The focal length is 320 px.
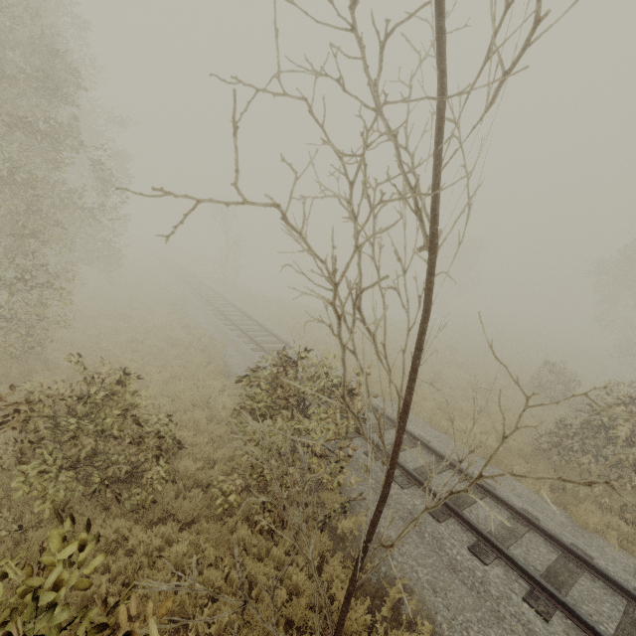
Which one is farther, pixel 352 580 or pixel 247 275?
pixel 247 275

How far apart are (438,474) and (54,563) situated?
8365 millimetres

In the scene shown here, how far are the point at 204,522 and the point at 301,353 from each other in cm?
384

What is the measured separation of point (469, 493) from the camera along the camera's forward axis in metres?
2.33

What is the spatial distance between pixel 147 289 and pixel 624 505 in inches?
1091

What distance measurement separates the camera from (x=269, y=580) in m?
5.40

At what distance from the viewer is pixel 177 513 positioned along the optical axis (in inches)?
250

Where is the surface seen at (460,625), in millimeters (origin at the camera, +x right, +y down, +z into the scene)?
(2288, 4934, 5102)

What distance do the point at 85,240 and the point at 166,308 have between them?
5388mm

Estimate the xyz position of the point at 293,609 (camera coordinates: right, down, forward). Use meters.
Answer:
(-0.39, 4.68, 5.11)

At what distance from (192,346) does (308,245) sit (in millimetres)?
14033

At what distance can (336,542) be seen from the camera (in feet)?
21.5

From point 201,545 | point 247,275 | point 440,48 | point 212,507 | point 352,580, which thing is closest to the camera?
point 440,48

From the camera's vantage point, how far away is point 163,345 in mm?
13922

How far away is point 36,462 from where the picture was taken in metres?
4.62

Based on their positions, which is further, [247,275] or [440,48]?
[247,275]

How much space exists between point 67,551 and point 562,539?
30.5 ft

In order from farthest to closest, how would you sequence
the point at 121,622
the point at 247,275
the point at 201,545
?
the point at 247,275 > the point at 201,545 > the point at 121,622

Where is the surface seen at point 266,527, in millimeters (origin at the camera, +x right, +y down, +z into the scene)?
(-1010, 4127, 6273)

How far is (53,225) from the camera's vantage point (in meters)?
9.63

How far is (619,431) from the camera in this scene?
28.8 feet

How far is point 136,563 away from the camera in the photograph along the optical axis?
5574 millimetres

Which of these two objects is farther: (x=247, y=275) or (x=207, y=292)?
(x=247, y=275)
